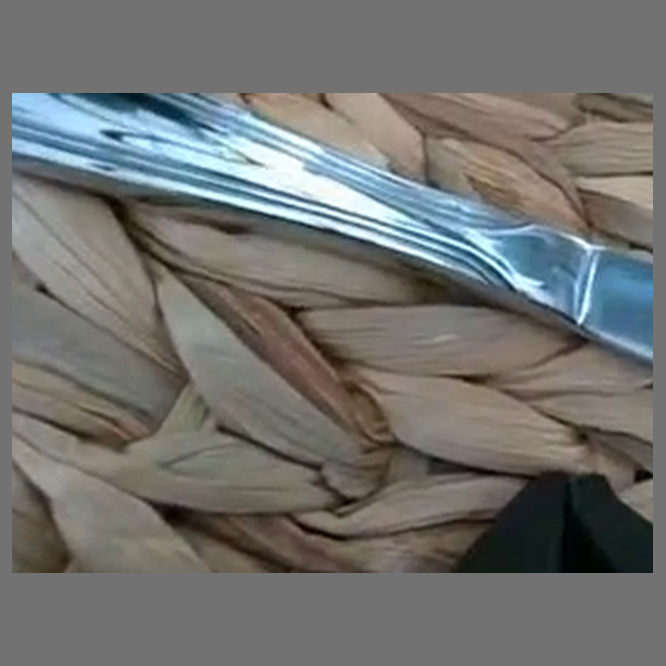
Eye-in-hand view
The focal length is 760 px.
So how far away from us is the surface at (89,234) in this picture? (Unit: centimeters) 10.2
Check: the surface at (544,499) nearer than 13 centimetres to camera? yes
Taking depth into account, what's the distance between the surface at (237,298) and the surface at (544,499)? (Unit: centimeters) 4.7
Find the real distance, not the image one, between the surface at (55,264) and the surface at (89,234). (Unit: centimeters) 0.5
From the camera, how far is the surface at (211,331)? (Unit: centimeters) 10.0
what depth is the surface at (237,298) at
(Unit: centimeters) 10.1
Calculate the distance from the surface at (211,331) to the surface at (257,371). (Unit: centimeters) 0.7
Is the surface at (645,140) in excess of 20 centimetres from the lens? no
